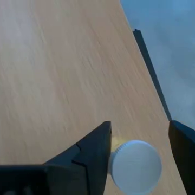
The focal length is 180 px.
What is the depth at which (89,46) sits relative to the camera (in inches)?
6.18

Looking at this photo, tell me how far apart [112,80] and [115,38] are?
4.0 centimetres

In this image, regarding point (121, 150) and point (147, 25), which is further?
point (147, 25)

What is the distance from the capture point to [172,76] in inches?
49.04

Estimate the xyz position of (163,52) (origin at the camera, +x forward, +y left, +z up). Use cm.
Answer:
(126.5, -49.6, 33.9)

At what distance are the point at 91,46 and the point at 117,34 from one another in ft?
0.089

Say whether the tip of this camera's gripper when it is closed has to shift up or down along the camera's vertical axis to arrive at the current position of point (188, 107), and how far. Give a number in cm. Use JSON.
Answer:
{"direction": "down", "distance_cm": 5.2}

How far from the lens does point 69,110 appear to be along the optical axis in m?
0.149

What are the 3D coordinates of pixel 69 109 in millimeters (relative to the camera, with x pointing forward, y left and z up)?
(149, 22, -9)

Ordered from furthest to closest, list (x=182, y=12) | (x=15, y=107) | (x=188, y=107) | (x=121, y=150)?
(x=182, y=12) > (x=188, y=107) > (x=15, y=107) > (x=121, y=150)

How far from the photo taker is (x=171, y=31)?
1.289 m

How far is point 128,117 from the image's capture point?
0.151m

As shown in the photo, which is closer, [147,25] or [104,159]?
[104,159]

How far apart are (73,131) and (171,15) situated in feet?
4.835

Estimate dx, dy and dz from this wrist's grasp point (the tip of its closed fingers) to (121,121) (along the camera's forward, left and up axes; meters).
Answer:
(0.044, 0.007, -0.002)

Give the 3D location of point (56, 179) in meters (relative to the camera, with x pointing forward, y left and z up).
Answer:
(0.040, 0.009, -0.018)

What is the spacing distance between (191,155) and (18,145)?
0.403 ft

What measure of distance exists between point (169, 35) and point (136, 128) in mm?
1347

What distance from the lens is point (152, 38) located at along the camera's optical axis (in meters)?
1.275

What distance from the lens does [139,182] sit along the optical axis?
3.21 inches

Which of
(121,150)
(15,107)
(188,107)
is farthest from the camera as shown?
(188,107)

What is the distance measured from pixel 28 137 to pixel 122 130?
0.241 feet

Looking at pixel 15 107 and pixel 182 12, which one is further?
pixel 182 12

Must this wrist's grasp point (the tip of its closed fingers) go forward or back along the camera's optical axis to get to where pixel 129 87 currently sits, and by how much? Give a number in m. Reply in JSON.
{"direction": "forward", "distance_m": 0.048}

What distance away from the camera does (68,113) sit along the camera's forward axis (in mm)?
148

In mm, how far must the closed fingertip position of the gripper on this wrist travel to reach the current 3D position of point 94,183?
49

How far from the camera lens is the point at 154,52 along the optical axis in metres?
1.262
